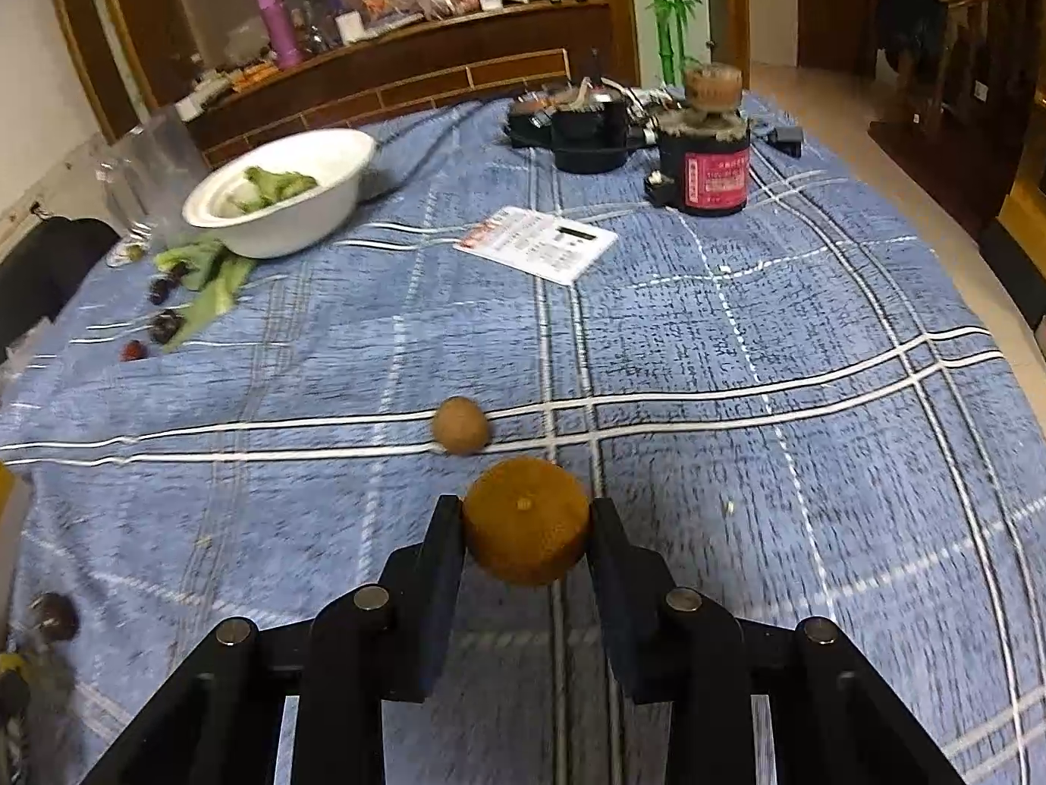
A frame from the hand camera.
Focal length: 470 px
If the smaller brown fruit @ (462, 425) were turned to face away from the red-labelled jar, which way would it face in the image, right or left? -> left
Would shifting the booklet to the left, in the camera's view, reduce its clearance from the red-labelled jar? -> no
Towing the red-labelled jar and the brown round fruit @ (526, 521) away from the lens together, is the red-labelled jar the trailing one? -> no
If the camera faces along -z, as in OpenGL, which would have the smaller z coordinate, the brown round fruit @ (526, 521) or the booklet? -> the booklet
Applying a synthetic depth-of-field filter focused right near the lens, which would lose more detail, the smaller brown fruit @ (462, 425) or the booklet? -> the booklet
